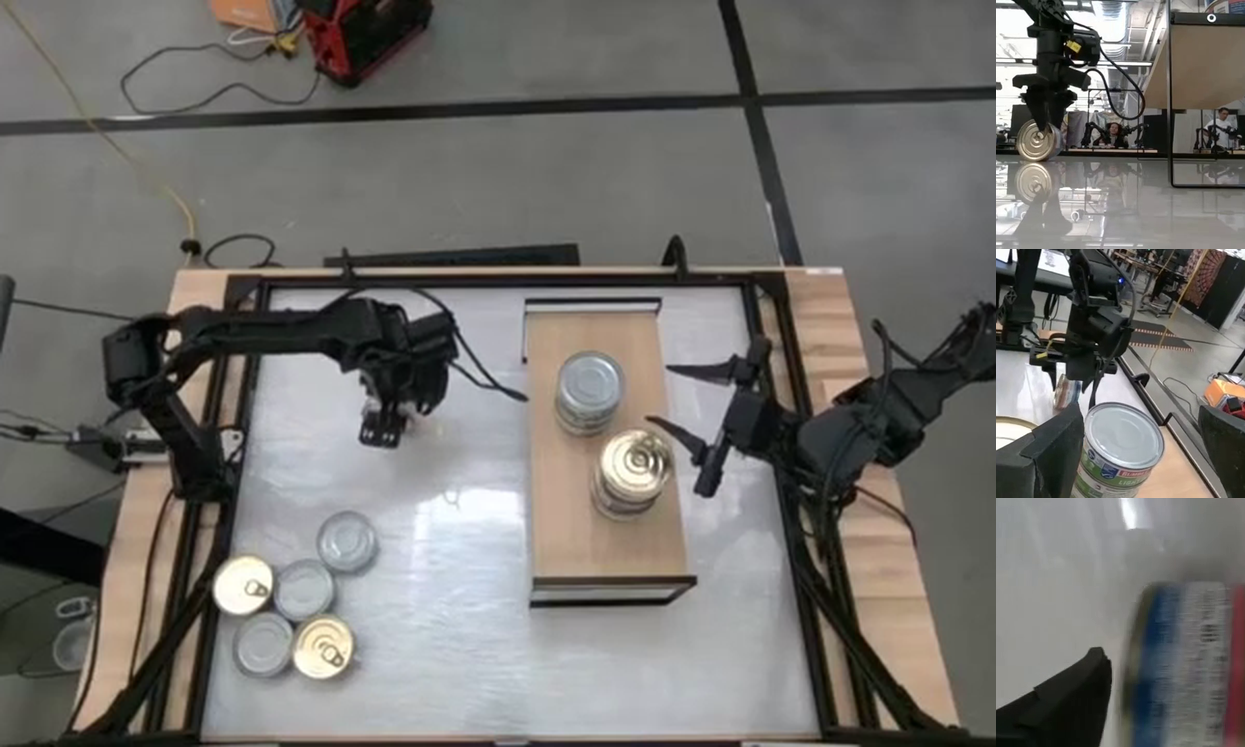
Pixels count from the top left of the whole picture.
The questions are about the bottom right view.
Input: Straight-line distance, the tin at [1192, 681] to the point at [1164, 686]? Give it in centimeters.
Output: ~1 centimeter.
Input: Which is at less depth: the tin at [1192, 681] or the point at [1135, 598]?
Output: The tin at [1192, 681].
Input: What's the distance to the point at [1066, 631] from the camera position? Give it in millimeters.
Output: ~186 millimeters.
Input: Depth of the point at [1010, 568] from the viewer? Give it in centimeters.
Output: ~18 centimeters.
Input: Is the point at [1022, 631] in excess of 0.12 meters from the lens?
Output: Yes.
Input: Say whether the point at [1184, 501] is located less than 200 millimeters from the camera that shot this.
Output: Yes.
